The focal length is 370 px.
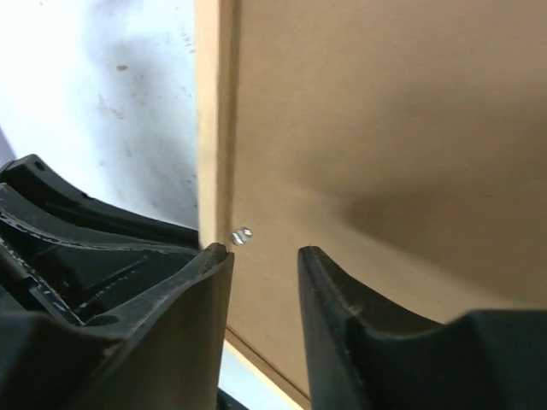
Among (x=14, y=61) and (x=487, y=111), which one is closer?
(x=487, y=111)

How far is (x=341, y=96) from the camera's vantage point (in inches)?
5.48

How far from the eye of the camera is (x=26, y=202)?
19.3 cm

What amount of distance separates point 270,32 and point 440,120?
0.240ft

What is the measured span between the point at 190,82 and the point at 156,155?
80mm

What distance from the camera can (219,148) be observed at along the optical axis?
0.186 m

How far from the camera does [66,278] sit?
0.206 m

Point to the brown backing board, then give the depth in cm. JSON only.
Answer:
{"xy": [442, 128], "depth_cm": 12.1}

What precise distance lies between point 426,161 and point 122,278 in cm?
17.8

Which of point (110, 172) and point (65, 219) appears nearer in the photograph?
point (65, 219)

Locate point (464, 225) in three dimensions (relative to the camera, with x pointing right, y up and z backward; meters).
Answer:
(0.067, -0.007, -0.131)

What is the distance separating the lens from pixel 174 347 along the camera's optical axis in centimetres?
6.1

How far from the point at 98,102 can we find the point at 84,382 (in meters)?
0.288

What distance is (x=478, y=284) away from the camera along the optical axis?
0.453 feet

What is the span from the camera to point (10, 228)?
0.188m

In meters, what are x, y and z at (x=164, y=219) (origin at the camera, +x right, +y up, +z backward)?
(-0.090, -0.012, -0.305)

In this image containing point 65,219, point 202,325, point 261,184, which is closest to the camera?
point 202,325

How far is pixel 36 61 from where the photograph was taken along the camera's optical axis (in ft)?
1.072
